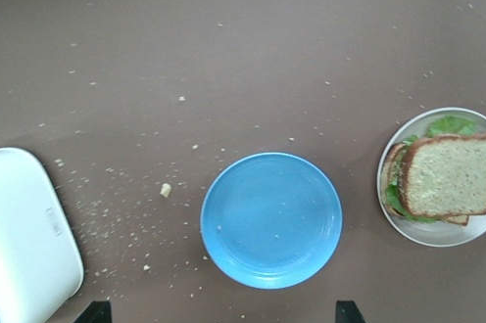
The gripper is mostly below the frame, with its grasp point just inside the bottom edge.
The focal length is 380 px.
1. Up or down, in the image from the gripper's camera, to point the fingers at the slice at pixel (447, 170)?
up
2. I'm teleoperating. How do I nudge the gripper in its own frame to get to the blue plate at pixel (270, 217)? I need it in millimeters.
right by 41, down by 46 and forward by 380
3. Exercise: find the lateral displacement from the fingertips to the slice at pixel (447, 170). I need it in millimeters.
right by 261
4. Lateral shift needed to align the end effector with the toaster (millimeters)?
left by 247
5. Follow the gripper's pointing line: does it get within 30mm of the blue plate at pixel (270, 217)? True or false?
False.
